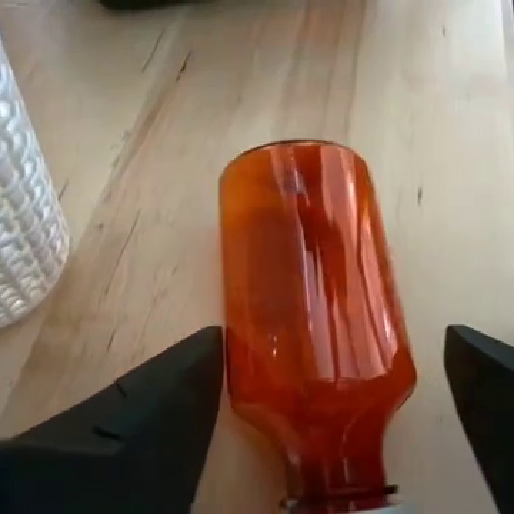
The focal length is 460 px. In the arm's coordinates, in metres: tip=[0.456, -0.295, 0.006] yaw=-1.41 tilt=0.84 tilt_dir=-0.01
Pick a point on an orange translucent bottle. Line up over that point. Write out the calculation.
Orange translucent bottle: at (313, 309)
Where the gripper would land: (337, 341)
Gap right in the picture ≈ -0.010 m
Gap up in the picture ≈ 0.003 m
Picture right, in the arm's axes = (cos(yaw), sin(yaw)) = (cos(-1.41), sin(-1.41)) = (0.160, -0.987)
Picture up, in the arm's axes = (-sin(yaw), cos(yaw)) = (0.987, 0.160)
Move = gap right · picture right + gap up · picture up = -0.010 · (0.160, -0.987) + 0.003 · (0.987, 0.160) = (0.001, 0.010) m
Target = tip + move = (0.456, -0.295) + (0.001, 0.010) = (0.457, -0.285) m
Length of the move = √(0.001² + 0.010²) = 0.010 m
Lined up to begin with (within 0.02 m)? 0.010 < 0.02, so yes
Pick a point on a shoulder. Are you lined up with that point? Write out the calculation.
Shoulder: at (242, 356)
Where the gripper would land: (337, 341)
Gap right in the picture ≈ -0.023 m
Gap up in the picture ≈ -0.005 m
Picture right, in the arm's axes = (cos(yaw), sin(yaw)) = (cos(-1.41), sin(-1.41)) = (0.160, -0.987)
Picture up, in the arm's axes = (-sin(yaw), cos(yaw)) = (0.987, 0.160)
Move = gap right · picture right + gap up · picture up = -0.023 · (0.160, -0.987) + (-0.005) · (0.987, 0.160) = (-0.009, 0.022) m
Target = tip + move = (0.456, -0.295) + (-0.009, 0.022) = (0.447, -0.273) m
Length of the move = √((-0.009)² + 0.022²) = 0.024 m
Lined up (within 0.02 m)? 0.024 ≥ 0.02, so no
